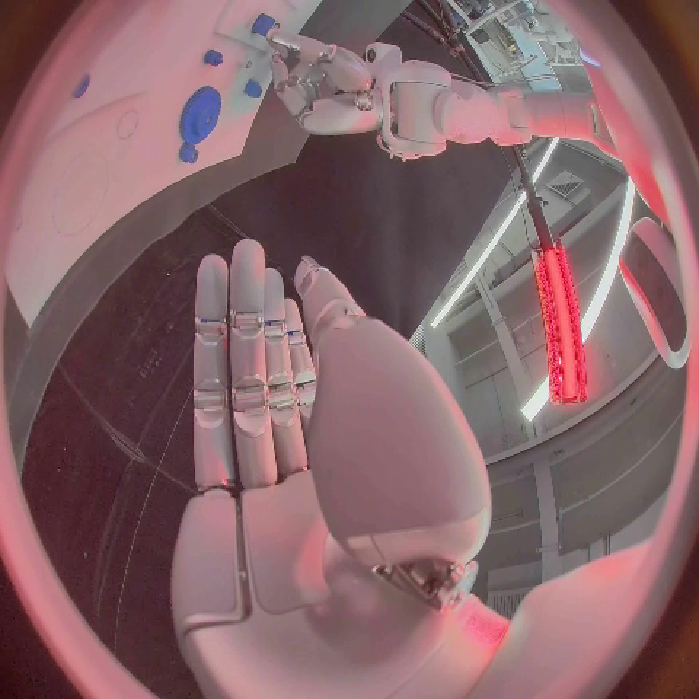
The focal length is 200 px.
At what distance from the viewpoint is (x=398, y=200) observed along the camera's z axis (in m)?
0.974

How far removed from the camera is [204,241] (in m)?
0.717

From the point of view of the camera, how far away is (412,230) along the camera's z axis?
107.5 cm

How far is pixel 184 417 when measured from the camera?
0.552 metres

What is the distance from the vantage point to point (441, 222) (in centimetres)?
105.8

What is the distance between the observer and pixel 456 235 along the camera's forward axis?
3.641 ft

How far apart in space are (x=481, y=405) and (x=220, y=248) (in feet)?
9.723

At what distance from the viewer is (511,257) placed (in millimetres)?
2552

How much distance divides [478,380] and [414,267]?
6.423 ft

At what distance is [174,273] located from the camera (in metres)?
0.593

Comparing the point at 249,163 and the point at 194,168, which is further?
the point at 249,163

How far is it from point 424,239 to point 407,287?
28.7cm

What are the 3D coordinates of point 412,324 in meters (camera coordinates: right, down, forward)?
(0.532, -0.161, 1.450)

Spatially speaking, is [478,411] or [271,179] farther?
[478,411]

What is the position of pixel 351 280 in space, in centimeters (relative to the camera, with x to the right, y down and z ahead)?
(5.3, -35.1, 120.6)

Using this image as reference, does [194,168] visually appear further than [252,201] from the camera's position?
No

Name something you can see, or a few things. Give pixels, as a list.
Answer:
- board (104, 162)

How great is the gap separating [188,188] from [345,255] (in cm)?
97.4
